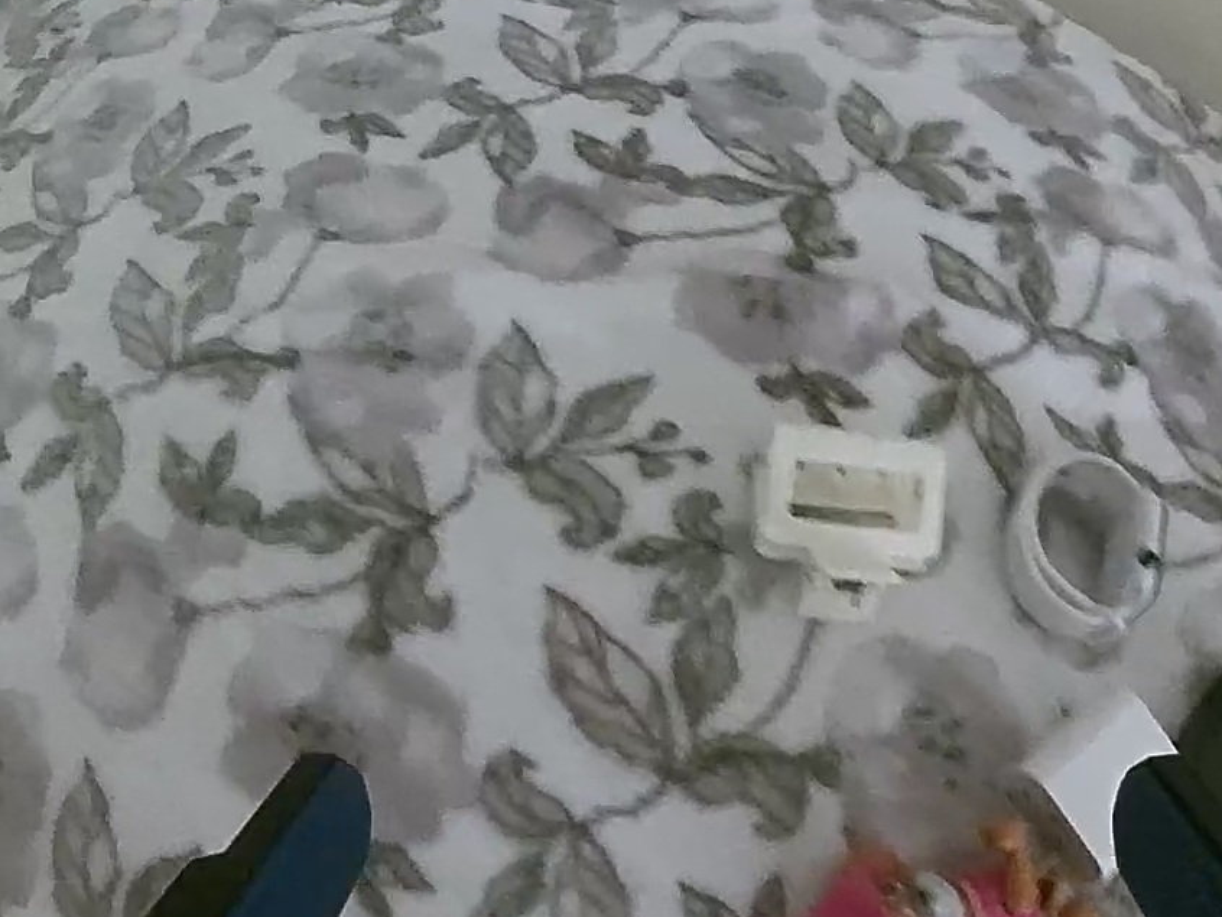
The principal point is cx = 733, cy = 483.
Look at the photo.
Estimate the camera-relative 3D coordinates of the white clip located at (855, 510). Units: millimetres. Axes: x right, y down, z forward.

(33, 1, 245)

